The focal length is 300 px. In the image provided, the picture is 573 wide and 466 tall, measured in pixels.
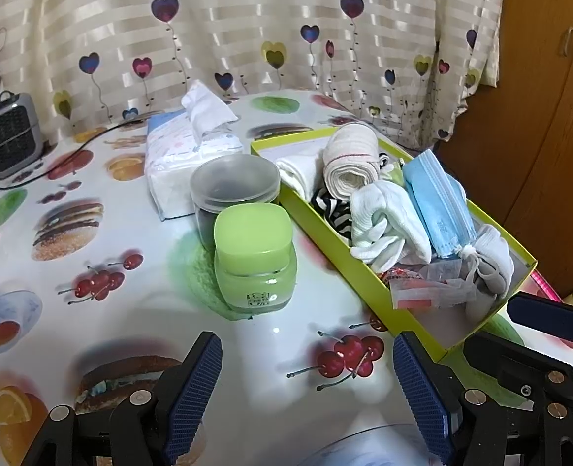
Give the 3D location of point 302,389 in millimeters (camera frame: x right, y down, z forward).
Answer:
(8, 95, 167)

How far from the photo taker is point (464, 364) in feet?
0.57

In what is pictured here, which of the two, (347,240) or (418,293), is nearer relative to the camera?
(418,293)

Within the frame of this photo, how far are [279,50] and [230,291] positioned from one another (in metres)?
0.67

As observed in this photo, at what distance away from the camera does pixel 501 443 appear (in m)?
0.04

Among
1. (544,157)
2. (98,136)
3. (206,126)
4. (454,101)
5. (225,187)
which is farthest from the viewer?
(454,101)

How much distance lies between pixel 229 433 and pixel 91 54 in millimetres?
685

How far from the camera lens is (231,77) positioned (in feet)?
2.11

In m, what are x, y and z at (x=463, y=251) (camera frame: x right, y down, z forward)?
(0.122, 0.011, 0.184)

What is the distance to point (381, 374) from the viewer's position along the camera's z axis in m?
0.17

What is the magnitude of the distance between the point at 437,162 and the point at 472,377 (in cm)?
16.4

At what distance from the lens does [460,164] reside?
96.8cm

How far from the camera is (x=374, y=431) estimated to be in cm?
14.4

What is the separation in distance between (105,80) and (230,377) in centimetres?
63.8

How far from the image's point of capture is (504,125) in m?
0.75

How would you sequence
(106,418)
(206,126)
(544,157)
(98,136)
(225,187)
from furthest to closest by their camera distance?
1. (544,157)
2. (98,136)
3. (206,126)
4. (225,187)
5. (106,418)

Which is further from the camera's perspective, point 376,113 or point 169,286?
point 376,113

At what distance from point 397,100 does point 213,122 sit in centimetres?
79.0

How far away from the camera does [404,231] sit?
0.652 ft

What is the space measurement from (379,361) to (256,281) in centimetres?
9.7

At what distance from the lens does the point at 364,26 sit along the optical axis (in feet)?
2.18

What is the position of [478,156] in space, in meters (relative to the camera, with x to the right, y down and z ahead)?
(0.664, -0.282, 0.885)

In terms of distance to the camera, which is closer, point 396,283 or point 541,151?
point 396,283
